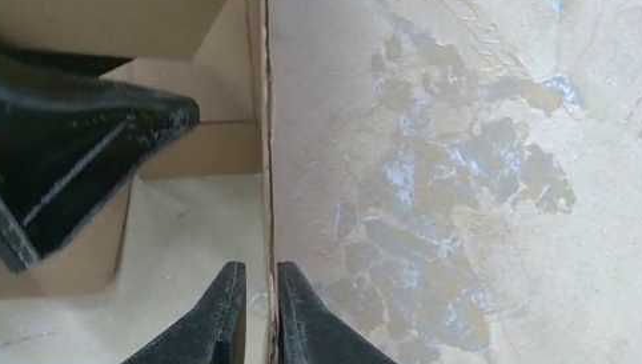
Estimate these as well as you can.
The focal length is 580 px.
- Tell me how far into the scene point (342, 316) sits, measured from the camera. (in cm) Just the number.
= 27.4
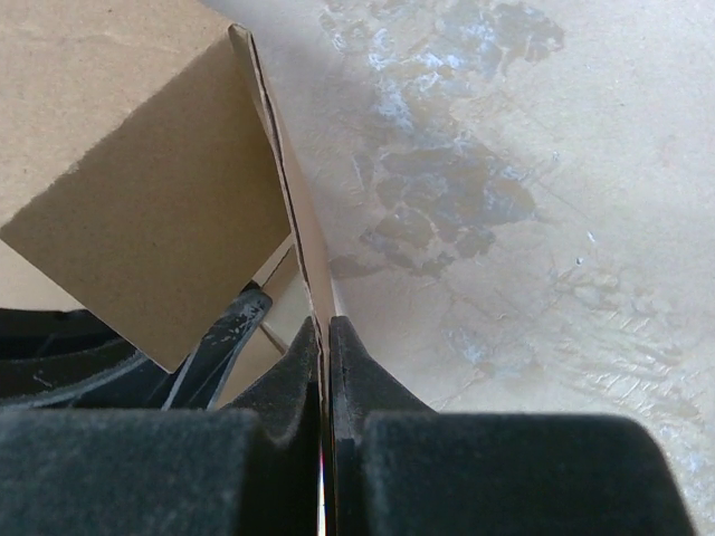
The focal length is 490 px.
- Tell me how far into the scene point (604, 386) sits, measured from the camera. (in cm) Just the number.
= 25.2
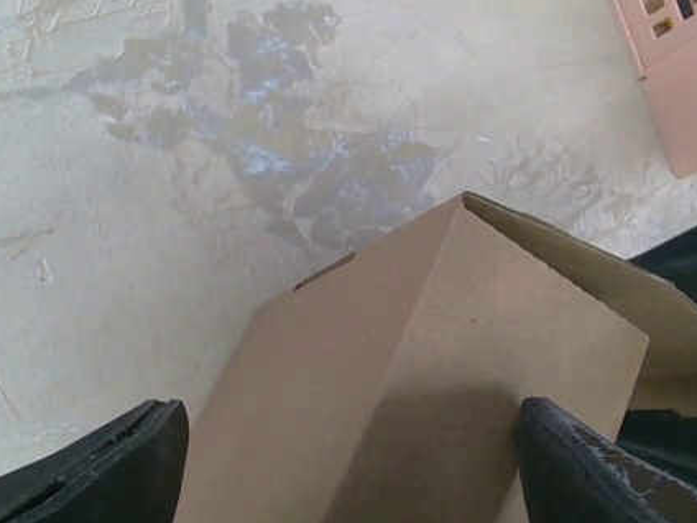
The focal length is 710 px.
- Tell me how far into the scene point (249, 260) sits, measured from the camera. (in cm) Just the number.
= 31.9
